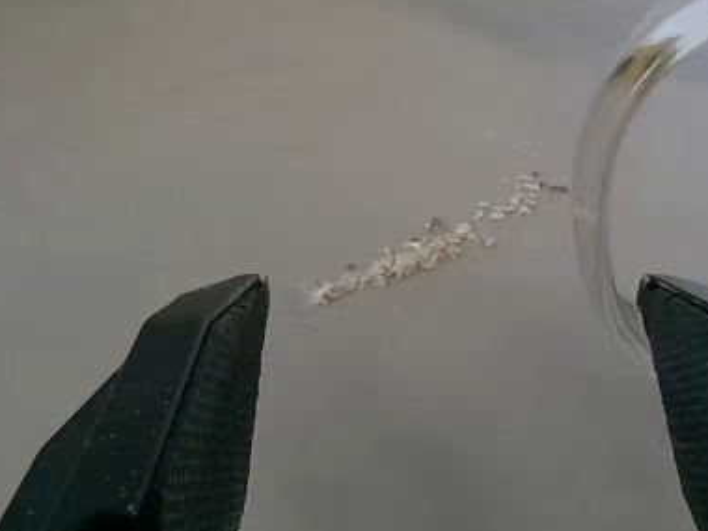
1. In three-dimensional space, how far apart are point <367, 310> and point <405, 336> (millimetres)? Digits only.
12
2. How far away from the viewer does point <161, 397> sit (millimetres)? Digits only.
69
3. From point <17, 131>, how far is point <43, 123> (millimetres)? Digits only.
8
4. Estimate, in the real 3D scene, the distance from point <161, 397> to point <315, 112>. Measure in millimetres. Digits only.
181
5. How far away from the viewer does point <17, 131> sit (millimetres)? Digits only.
235
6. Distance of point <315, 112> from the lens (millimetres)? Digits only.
239
